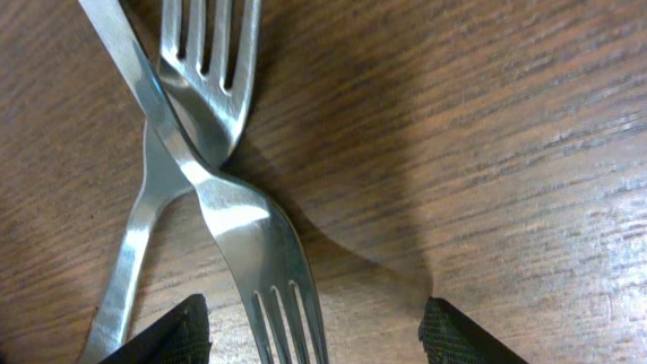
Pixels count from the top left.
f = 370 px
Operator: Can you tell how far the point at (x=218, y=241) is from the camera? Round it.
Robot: 11 cm
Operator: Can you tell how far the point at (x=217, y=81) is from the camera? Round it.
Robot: 9 cm
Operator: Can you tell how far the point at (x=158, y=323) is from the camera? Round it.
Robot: 7 cm
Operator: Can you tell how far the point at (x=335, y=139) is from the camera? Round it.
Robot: 9 cm
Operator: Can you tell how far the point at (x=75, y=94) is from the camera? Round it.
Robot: 10 cm
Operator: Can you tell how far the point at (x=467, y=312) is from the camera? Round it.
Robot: 10 cm
